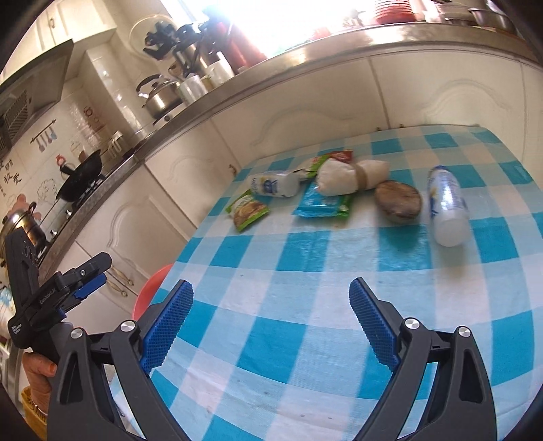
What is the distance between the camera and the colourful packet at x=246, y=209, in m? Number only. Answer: 0.325
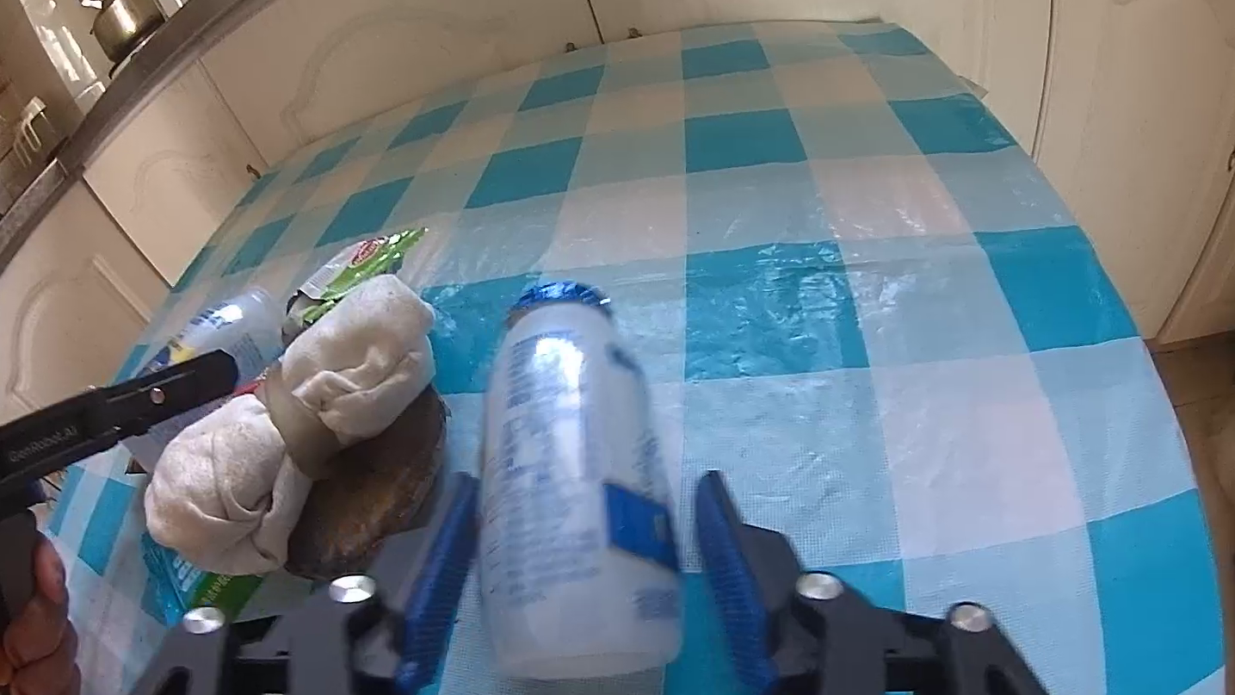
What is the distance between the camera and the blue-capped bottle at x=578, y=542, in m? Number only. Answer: 0.090
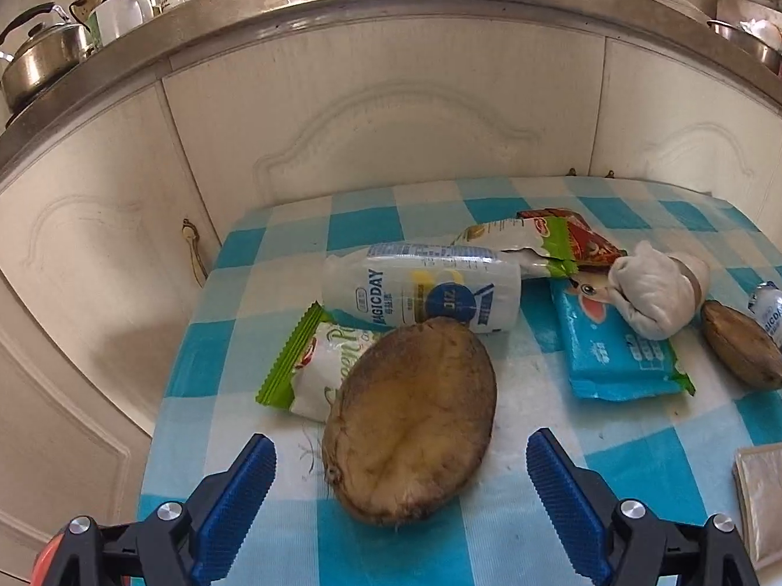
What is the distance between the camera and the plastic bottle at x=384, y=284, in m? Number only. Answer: 0.160
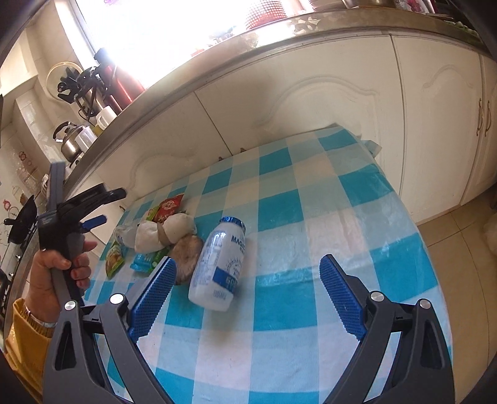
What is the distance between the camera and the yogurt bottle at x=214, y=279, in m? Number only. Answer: 0.151
